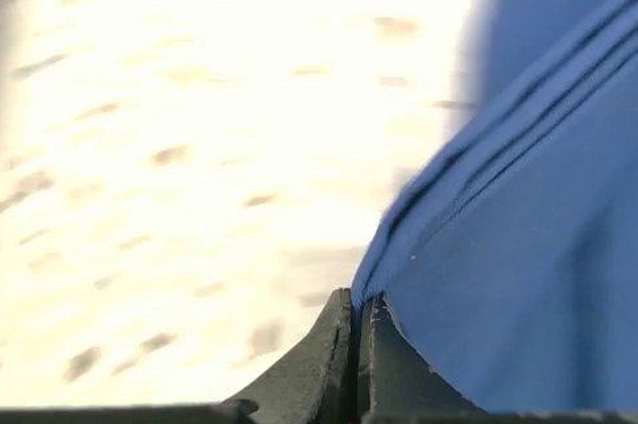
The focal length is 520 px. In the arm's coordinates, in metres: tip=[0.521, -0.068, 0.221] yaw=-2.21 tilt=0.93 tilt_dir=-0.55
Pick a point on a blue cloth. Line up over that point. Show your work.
Blue cloth: at (621, 260)
Where the gripper would land: (411, 273)
Offset right in the image: about 0.134 m
Offset up in the image: about 0.010 m
Image right, in the arm's axes = (cos(yaw), sin(yaw)) = (cos(-2.21), sin(-2.21)) = (-0.597, -0.803)
Image up, in the arm's axes = (-sin(yaw), cos(yaw)) = (0.803, -0.597)
Move = offset right * image right + offset up * image up = 0.134 * (-0.597, -0.803) + 0.010 * (0.803, -0.597) = (-0.072, -0.114) m
Goal = tip + move = (0.521, -0.068) + (-0.072, -0.114) = (0.449, -0.182) m
Distance to move = sqrt((-0.072)^2 + (-0.114)^2) = 0.135 m
Already lined up (within 0.02 m)? 0.135 >= 0.02, so no
